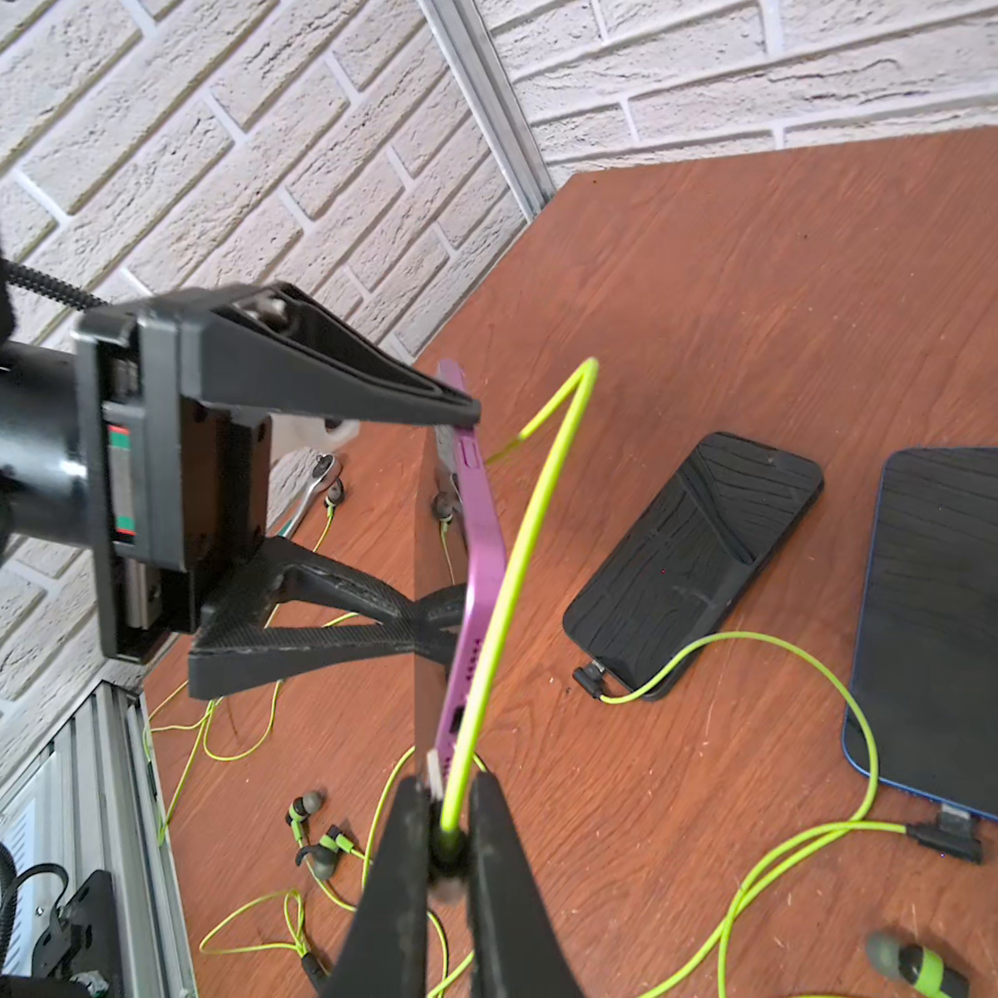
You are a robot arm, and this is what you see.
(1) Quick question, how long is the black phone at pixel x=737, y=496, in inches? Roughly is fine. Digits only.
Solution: 6
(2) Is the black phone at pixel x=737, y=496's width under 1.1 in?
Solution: Nope.
